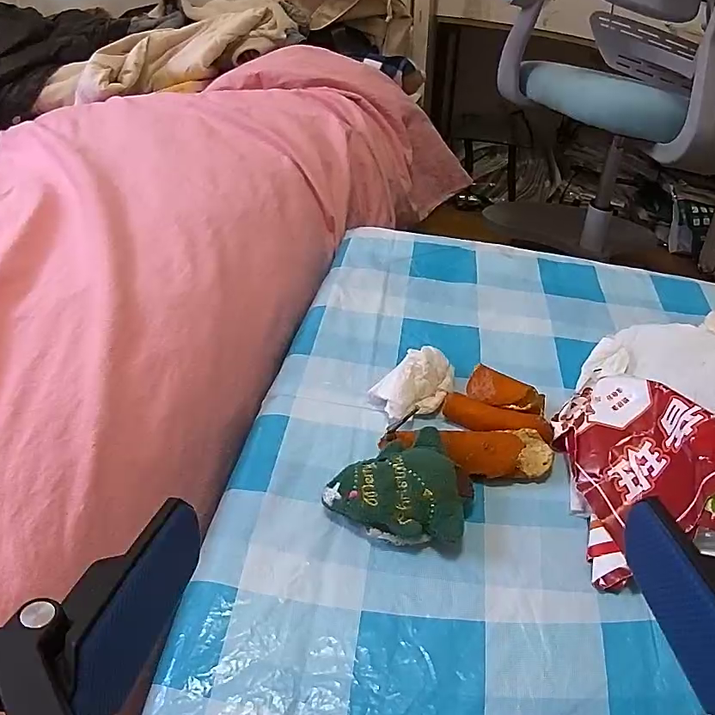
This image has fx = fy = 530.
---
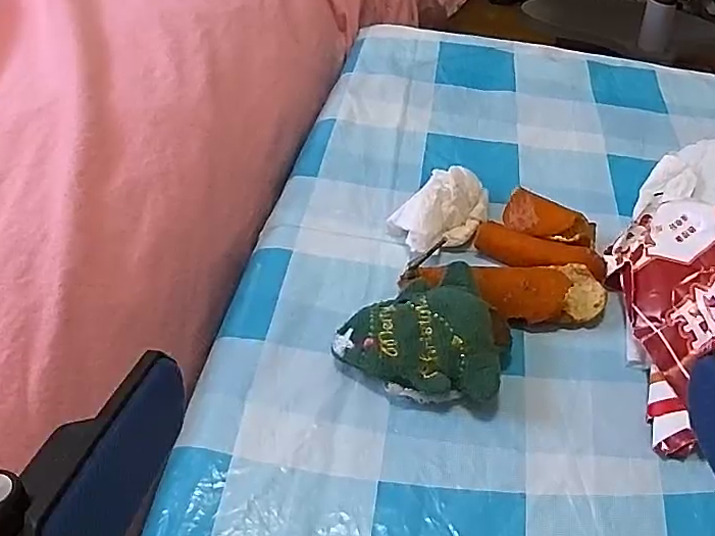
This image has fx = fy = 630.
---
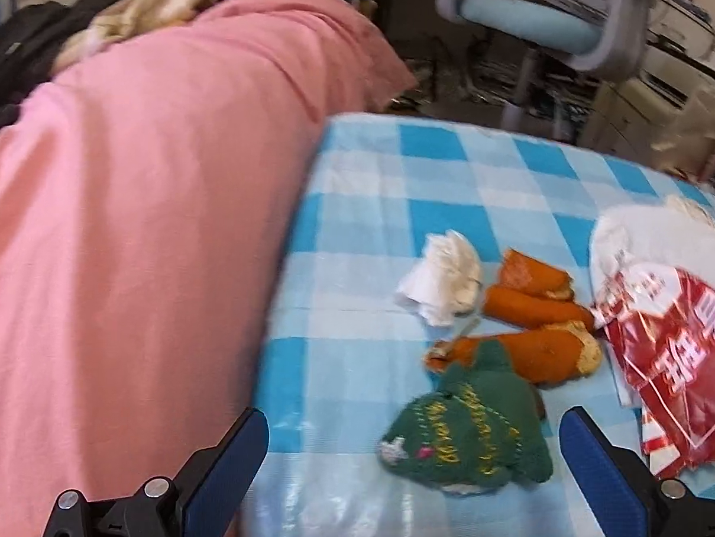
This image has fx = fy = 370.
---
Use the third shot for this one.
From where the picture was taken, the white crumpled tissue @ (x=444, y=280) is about 18 cm away.
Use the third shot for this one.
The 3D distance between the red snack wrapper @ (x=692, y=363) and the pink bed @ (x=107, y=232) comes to 30 cm.
